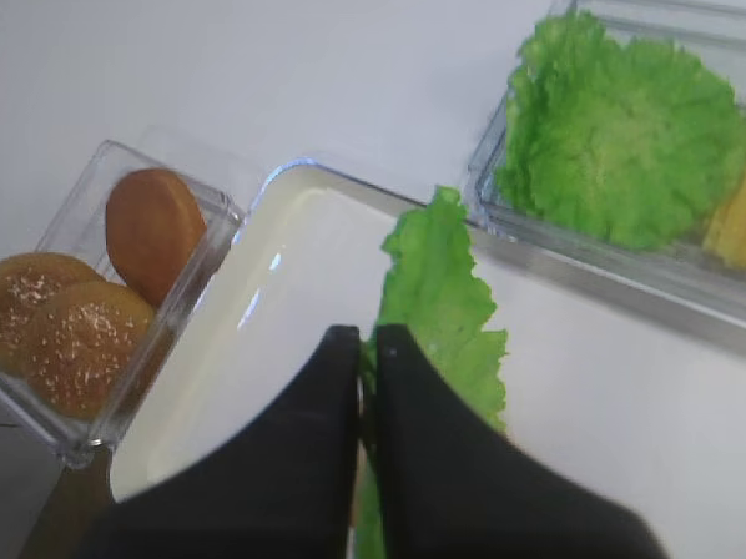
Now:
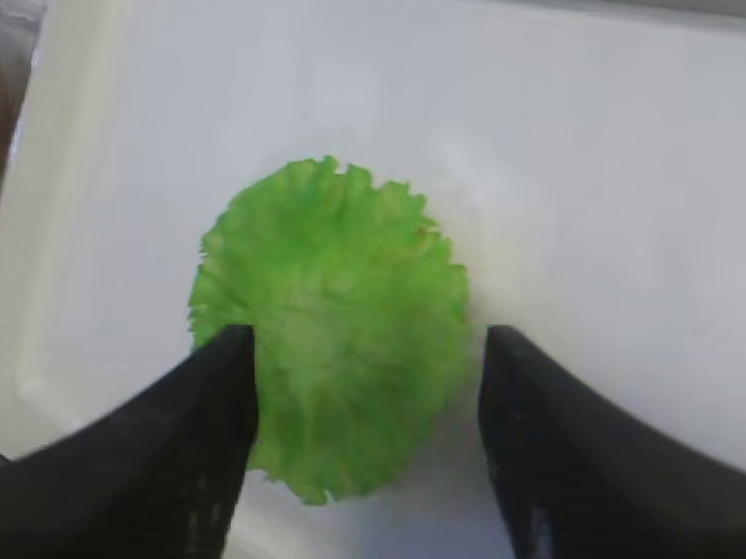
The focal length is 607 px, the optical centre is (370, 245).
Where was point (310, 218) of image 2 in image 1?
hidden
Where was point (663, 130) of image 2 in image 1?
[655, 400]
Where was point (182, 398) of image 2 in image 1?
on the gripper
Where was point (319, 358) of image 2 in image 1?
hidden
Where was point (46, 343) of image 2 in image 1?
[177, 448]
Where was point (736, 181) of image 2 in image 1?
[696, 442]
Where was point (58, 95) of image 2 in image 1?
[240, 271]
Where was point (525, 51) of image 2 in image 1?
[576, 330]
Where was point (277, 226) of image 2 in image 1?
hidden
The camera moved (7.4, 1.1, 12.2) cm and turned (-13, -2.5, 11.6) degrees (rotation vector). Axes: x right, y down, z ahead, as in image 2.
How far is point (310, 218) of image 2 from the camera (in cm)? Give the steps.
Same point in image 1: hidden, so can't triangulate
Depth ≈ 21.3 cm
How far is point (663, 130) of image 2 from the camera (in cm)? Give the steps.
Same point in image 1: (655, 400)
Lens distortion: small
Without the rotation = (655, 400) rotated by (13, 2.5, -11.6) degrees = (693, 199)
Shift in y = 199 − 130 = 69 px
Pixels from centre = 199 − 245 = -46 px
Depth = (focal length × move down − pixels from centre × move ahead) / shift = (607 × 1.1 − (-46) × 12.2) / 69 = (667.7 − (-561.2)) / 69 = 1228.9 / 69 = 17.8 cm
